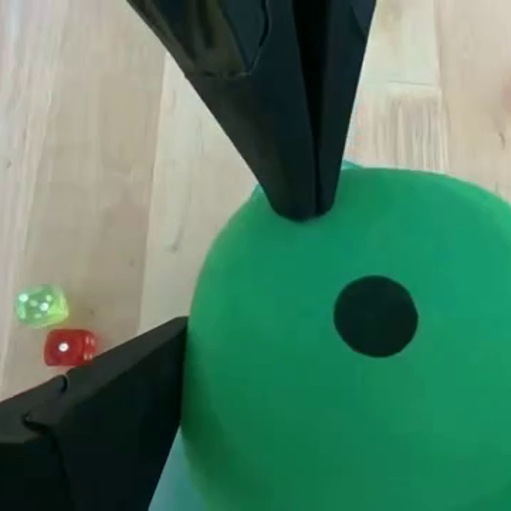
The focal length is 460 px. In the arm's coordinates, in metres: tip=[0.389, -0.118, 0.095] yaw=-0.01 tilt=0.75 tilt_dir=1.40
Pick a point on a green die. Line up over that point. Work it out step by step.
Green die: at (378, 341)
Where the gripper would land: (367, 337)
Gap right in the image ≈ -0.006 m (as if seen from straight overhead; perspective puts the point's pixel right of the landing spot)
Gap up in the image ≈ -0.007 m
Image right, in the arm's axes = (cos(yaw), sin(yaw)) = (cos(-0.01), sin(-0.01)) = (1.000, -0.010)
Image up, in the arm's axes = (-sin(yaw), cos(yaw)) = (0.010, 1.000)
Move = gap right * image right + gap up * image up = -0.006 * (1.000, -0.010) + (-0.007) * (0.010, 1.000) = (-0.006, -0.007) m
Target = tip + move = (0.389, -0.118) + (-0.006, -0.007) = (0.383, -0.125) m
Length of the move = sqrt((-0.006)^2 + (-0.007)^2) = 0.009 m
Lined up already (within 0.02 m)? 0.009 < 0.02, so yes
